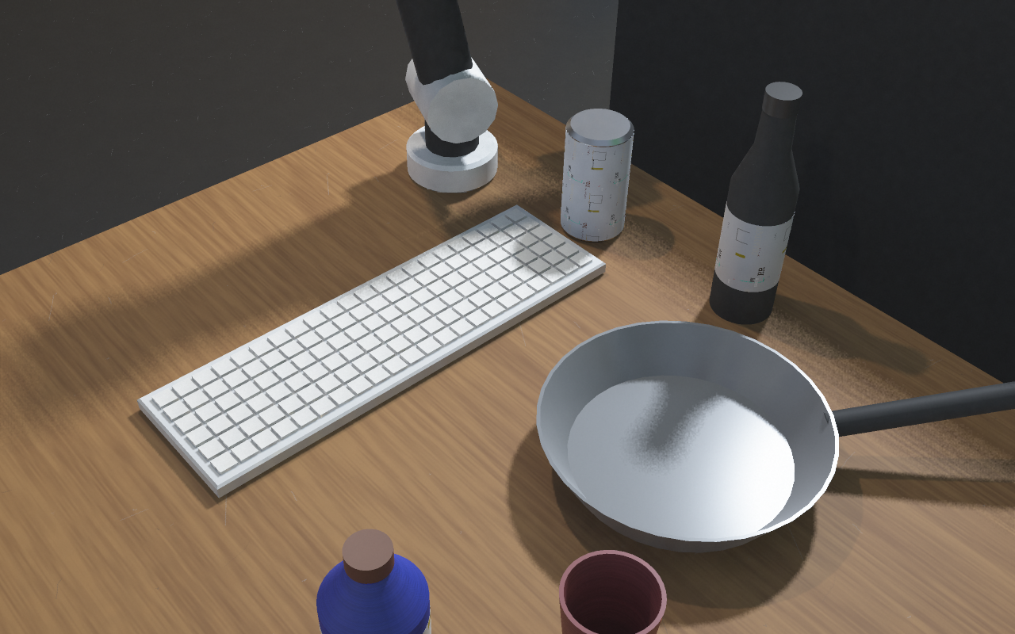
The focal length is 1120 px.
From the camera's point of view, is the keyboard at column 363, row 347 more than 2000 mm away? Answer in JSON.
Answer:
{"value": false}
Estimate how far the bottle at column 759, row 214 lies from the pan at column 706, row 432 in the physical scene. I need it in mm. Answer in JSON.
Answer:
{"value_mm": 194}
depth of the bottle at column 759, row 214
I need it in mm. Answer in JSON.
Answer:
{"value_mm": 967}
